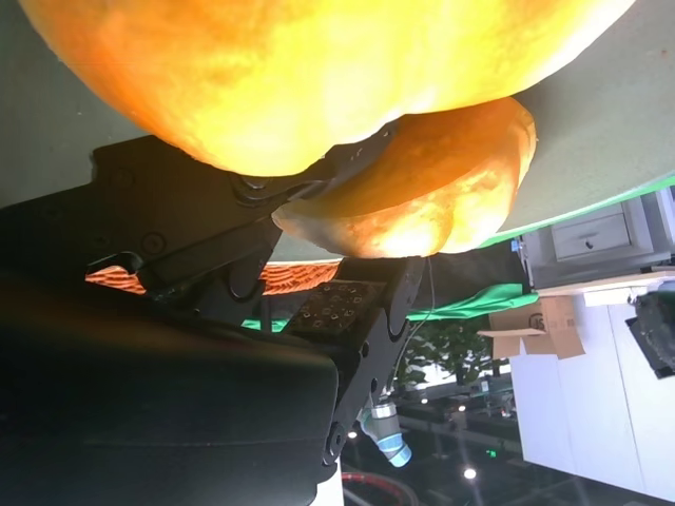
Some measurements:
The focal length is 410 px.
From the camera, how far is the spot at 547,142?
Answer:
16.2 centimeters.
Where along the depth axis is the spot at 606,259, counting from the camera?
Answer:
184.6 centimeters.
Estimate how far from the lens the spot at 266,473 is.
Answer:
8.9 centimeters.
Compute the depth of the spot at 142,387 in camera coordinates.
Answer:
6.8 centimeters.
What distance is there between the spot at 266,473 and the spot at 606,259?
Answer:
213.8 centimeters.
